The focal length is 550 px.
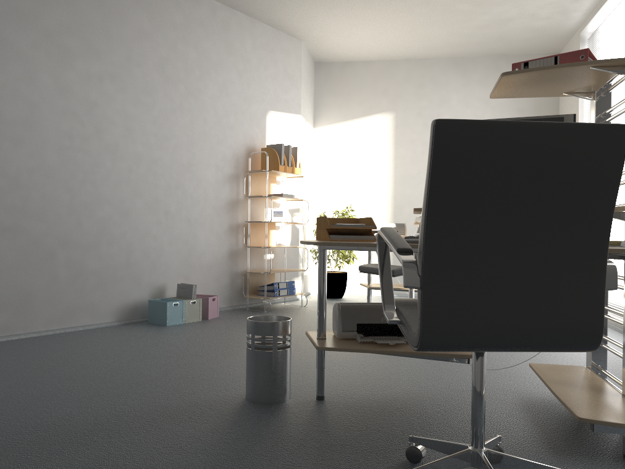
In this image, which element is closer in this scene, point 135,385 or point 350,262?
point 135,385

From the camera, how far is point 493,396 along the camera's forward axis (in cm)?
262

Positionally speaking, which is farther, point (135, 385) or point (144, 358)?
point (144, 358)

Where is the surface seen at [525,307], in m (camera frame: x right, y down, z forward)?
(0.55, 0.19, 1.42)

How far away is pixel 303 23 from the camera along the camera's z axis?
579 centimetres

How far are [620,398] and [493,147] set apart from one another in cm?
141

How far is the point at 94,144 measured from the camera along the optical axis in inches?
169

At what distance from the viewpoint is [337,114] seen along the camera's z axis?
707 centimetres

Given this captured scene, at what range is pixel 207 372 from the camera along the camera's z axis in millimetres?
2975

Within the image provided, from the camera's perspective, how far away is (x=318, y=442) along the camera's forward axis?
2.01 m

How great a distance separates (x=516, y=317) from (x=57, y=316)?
361 cm

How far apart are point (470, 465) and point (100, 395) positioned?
1714 millimetres

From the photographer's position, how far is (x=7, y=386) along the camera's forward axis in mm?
2657

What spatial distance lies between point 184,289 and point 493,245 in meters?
3.71

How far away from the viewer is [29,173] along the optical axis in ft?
12.8

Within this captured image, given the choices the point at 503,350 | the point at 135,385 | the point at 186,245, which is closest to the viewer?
the point at 503,350

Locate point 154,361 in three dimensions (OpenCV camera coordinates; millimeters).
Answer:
(-930, 746, 3226)

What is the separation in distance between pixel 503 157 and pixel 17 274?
3.59 metres

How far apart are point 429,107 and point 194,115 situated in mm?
3154

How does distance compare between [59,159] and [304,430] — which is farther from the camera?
[59,159]

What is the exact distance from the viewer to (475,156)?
1.33m

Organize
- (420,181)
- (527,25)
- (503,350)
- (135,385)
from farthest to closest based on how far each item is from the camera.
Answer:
(420,181)
(527,25)
(135,385)
(503,350)

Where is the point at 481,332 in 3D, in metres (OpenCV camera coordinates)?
(0.44, 0.25, 1.42)
